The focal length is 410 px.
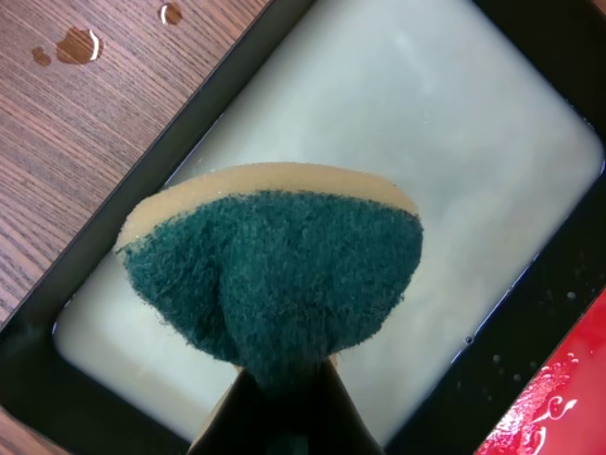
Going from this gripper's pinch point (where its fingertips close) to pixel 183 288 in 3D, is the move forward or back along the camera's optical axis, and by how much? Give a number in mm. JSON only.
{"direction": "back", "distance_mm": 22}

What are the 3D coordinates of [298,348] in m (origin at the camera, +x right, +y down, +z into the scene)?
(-0.001, 0.022, 0.076)

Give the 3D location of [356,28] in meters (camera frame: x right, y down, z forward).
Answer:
(0.025, -0.094, 0.193)

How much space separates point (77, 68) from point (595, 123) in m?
0.255

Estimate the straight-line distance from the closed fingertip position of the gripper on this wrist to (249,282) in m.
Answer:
0.033

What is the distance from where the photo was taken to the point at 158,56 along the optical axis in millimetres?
182

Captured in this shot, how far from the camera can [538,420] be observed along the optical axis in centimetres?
23.2

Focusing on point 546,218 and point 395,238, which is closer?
point 395,238

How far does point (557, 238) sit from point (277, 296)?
201mm

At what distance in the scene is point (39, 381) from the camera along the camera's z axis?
0.532ft

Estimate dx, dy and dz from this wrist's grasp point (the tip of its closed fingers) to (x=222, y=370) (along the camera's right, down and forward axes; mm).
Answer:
(-35, 36, 102)

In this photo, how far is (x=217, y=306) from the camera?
0.076m

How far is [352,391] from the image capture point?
8.27 inches

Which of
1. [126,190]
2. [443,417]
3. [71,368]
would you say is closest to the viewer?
[126,190]

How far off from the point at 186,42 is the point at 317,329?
0.520 feet

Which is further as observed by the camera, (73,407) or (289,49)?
(289,49)

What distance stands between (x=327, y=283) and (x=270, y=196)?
1.9 cm

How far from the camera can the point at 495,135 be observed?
0.693ft

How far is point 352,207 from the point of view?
2.95 inches

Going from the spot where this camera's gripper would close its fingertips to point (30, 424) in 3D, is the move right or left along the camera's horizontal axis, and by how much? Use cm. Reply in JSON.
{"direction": "left", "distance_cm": 9.7}

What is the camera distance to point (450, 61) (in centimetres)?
20.3

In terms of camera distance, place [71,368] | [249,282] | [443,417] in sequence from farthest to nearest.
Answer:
[443,417] > [71,368] > [249,282]

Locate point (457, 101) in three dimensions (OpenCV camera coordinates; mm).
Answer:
(77, -63, 206)

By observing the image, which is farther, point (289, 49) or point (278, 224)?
point (289, 49)

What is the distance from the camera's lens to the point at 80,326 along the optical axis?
18.2 centimetres

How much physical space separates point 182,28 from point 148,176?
0.240 feet

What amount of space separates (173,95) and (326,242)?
14.1 centimetres
